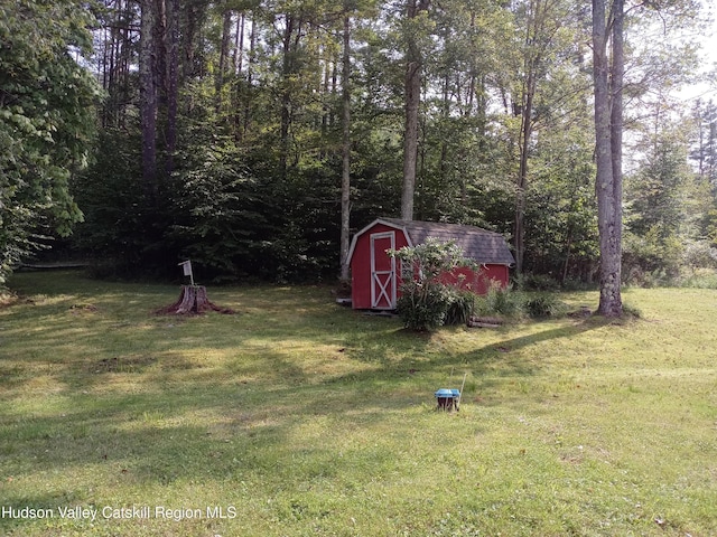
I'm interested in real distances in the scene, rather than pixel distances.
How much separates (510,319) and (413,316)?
3572 millimetres

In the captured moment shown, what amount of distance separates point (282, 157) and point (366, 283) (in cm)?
993

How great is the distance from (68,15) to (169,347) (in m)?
5.86

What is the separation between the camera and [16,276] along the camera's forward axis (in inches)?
763

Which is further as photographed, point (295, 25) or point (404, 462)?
point (295, 25)

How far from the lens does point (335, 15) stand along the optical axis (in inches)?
723

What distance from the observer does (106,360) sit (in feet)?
28.3

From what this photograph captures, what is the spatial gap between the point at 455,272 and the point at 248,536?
12165 millimetres

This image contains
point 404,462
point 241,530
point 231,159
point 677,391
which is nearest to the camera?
point 241,530

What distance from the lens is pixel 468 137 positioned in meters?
20.2

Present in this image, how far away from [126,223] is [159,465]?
18.1m

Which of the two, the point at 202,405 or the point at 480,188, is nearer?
the point at 202,405

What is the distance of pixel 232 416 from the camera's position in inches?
221

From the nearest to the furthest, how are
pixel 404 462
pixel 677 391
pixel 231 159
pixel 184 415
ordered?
1. pixel 404 462
2. pixel 184 415
3. pixel 677 391
4. pixel 231 159

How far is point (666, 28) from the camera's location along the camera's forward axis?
47.8ft

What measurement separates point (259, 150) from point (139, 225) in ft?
19.7

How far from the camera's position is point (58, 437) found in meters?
4.77

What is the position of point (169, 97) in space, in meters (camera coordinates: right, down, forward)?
(-8.39, -7.59, 21.64)

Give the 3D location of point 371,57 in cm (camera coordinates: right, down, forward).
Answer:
(46, -760, 1753)

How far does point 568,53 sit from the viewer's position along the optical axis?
19891 mm

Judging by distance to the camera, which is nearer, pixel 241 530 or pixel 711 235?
pixel 241 530

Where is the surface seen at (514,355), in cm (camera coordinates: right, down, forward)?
(330, 184, 1030)

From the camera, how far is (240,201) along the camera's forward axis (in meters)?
20.5
